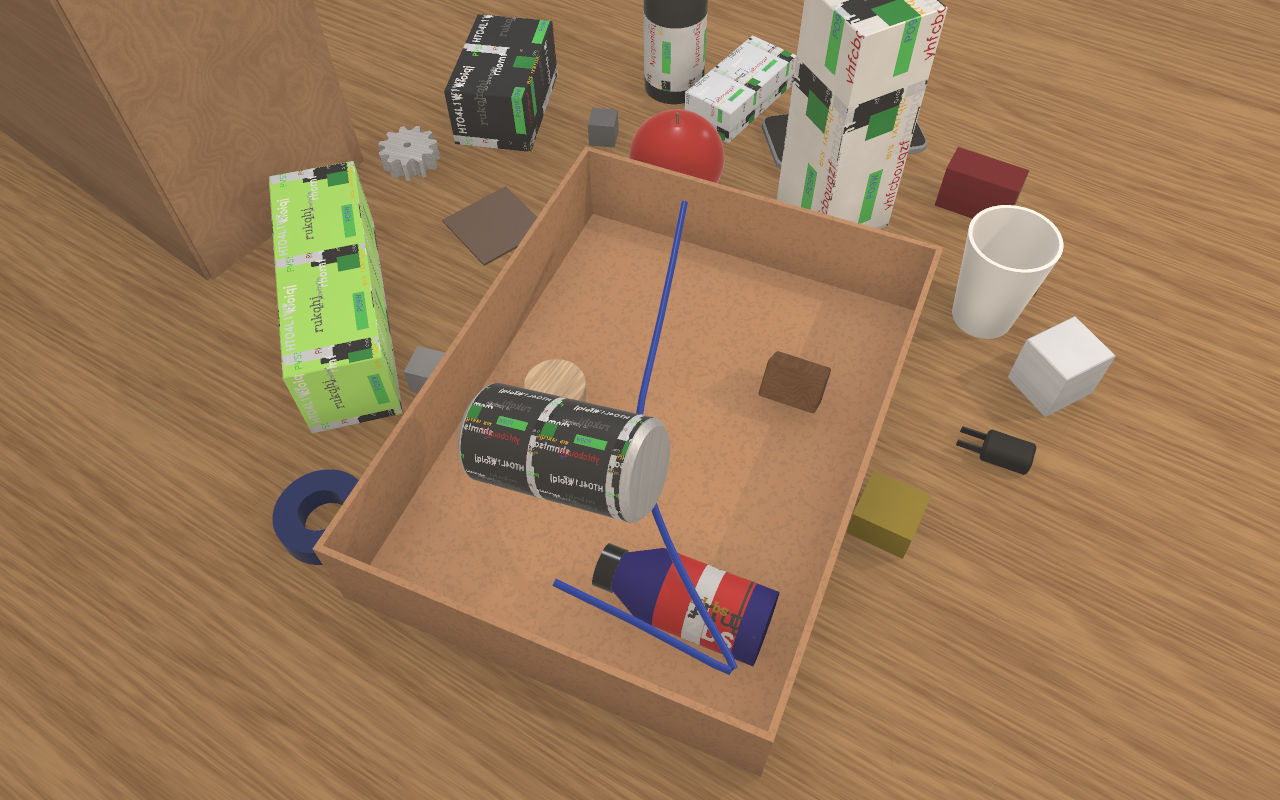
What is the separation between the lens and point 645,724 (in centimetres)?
60.9

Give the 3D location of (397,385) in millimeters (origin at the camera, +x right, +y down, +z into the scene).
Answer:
(-188, -11, 757)

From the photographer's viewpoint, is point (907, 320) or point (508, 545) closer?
point (508, 545)

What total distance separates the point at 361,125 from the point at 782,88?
0.411 meters

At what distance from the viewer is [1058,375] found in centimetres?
70.8

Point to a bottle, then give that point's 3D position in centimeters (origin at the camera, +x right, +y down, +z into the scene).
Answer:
(675,608), at (2.2, 13.0, 60.9)

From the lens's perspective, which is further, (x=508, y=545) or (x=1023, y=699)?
(x=508, y=545)

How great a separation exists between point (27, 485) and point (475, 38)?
53.9 centimetres

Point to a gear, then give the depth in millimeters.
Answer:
[409,153], 892 millimeters

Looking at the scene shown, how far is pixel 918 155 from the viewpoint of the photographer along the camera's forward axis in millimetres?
910

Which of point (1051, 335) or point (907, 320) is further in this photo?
point (907, 320)

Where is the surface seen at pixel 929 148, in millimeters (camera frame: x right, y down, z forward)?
(271, -236, 915)

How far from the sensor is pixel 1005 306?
74.4 cm

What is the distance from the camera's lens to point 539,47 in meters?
0.910

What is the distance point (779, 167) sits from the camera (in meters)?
0.899

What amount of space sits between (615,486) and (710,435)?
0.177 metres

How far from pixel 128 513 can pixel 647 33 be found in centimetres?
60.2

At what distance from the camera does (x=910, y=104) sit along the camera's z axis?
744 millimetres

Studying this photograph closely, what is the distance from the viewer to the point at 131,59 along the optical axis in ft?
2.213
